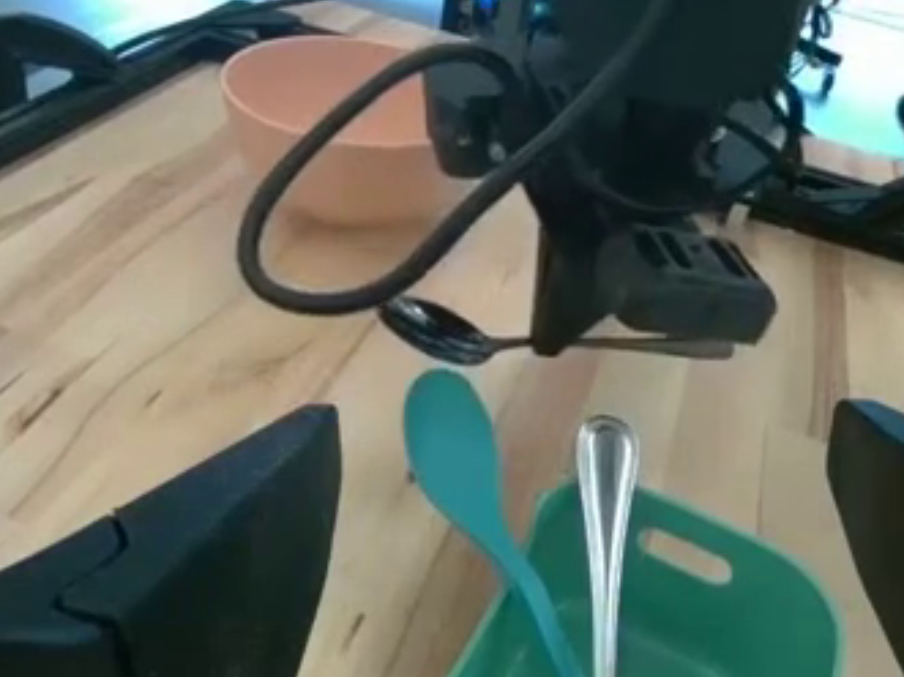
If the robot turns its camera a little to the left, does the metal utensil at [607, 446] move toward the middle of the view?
no

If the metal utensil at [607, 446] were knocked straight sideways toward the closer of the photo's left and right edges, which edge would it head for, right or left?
right

